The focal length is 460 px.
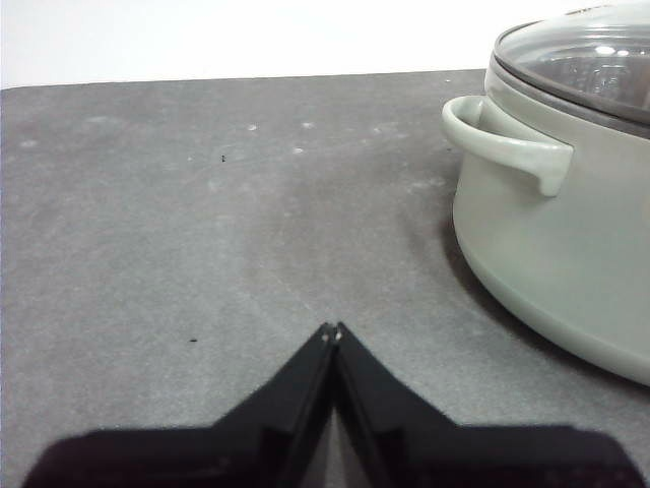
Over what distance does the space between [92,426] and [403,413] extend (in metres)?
0.202

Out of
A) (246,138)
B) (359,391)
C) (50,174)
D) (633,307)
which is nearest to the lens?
(359,391)

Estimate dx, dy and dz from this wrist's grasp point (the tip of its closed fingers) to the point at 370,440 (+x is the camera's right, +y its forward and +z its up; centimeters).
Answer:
(0.5, -4.6, -0.3)

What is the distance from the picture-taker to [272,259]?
1.094ft

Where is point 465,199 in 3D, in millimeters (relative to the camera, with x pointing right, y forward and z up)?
(83, 289, 28)

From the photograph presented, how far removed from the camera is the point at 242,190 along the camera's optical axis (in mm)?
416

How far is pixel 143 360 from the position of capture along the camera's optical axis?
25.9cm

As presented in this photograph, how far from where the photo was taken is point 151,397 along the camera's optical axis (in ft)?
0.786

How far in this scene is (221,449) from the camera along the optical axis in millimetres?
54

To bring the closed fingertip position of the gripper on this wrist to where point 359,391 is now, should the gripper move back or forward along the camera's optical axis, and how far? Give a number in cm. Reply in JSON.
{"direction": "back", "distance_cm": 3.3}

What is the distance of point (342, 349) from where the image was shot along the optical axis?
112mm

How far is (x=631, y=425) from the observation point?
226 millimetres

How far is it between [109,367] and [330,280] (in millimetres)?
142

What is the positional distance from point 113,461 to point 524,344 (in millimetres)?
257

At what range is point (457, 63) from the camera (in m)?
0.733

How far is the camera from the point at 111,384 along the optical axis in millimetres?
246

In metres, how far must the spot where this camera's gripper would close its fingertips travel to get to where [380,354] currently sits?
0.145

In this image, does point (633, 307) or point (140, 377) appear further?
point (140, 377)

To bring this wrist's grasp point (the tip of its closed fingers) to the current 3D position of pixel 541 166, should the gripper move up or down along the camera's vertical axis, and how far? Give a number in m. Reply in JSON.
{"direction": "up", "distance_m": 0.063}

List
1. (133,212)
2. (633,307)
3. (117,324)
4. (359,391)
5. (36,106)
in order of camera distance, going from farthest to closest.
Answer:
(36,106)
(133,212)
(117,324)
(633,307)
(359,391)

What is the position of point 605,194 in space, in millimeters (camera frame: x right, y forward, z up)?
(115, 194, 21)

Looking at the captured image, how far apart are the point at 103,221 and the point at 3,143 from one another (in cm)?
23.6

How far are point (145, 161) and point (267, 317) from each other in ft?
0.875

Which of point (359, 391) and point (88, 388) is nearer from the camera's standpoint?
point (359, 391)

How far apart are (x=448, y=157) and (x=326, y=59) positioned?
33.1 cm

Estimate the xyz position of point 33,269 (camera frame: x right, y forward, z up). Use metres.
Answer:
(-0.209, 0.323, -0.018)

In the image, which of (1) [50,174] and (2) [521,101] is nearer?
(2) [521,101]
